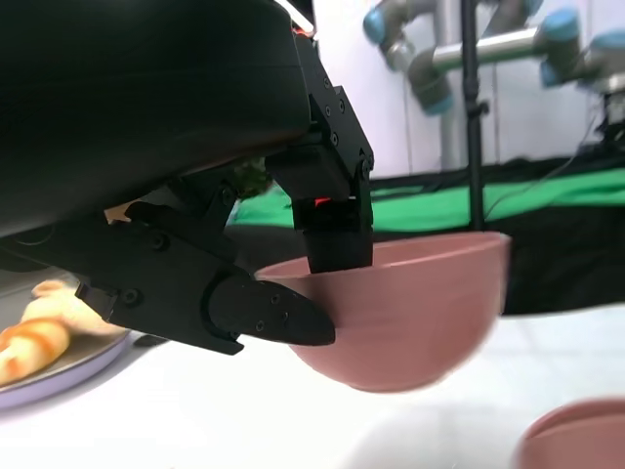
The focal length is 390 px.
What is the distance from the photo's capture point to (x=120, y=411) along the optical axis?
0.345m

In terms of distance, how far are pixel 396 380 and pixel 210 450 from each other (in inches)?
8.40

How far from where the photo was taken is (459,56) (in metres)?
1.087

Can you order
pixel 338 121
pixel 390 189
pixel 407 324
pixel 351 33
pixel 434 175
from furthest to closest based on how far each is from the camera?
pixel 351 33
pixel 434 175
pixel 390 189
pixel 407 324
pixel 338 121

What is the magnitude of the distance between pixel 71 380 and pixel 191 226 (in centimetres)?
37.6

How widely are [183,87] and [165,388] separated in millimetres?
382

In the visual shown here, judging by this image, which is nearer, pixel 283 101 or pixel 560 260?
pixel 283 101

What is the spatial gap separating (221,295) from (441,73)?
129.4cm

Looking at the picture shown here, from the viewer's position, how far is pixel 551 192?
0.698 meters

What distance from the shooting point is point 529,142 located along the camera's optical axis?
5.758 feet

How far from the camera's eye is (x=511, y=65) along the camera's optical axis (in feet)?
5.606

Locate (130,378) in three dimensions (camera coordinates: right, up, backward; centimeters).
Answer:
(-19.4, -14.9, -39.8)

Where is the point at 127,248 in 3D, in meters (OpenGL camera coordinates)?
(-0.040, -0.003, -0.081)

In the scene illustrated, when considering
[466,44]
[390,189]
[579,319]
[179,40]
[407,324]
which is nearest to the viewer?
[179,40]

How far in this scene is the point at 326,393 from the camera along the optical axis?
13.68 inches

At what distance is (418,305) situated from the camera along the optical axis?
5.26 inches

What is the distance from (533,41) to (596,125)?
0.295 meters

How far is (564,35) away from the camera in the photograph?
3.010ft

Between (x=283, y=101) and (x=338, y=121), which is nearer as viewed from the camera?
(x=283, y=101)

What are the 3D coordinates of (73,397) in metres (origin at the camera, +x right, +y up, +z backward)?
(-0.236, -0.157, -0.371)

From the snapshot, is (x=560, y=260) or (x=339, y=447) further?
(x=560, y=260)

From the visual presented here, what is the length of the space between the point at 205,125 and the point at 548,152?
6.604ft

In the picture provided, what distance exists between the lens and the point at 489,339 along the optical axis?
412 mm
